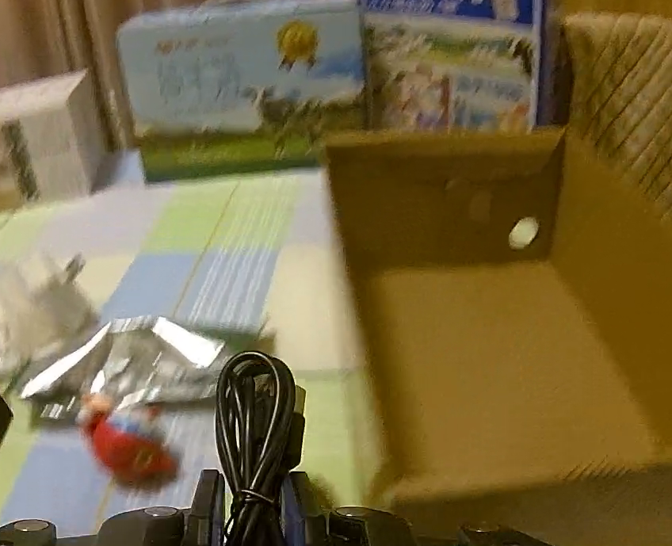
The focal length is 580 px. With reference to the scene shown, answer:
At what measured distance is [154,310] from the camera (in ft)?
1.62

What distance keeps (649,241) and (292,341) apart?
27.2 centimetres

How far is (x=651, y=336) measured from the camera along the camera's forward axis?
0.36 m

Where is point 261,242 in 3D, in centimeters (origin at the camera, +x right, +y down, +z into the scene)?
(-7.3, -3.0, 57.9)

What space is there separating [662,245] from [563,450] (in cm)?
14.6

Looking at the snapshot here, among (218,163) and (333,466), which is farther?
(218,163)

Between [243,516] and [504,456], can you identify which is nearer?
[243,516]

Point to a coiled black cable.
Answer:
(255, 470)

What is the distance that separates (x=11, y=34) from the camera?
142.2 centimetres

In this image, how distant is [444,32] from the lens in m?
0.62

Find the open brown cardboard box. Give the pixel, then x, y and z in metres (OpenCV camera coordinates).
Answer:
(572, 351), at (0.183, 0.055, 0.430)

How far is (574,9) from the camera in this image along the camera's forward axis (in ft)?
2.25

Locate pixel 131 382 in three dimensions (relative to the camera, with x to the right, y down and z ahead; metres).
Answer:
(-0.141, 0.075, 0.390)

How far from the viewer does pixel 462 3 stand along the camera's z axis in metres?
0.59

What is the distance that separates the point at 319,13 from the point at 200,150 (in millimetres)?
216

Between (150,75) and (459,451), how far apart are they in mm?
516

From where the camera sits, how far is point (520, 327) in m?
0.46

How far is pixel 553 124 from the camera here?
2.331ft

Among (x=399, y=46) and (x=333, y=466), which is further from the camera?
(x=399, y=46)
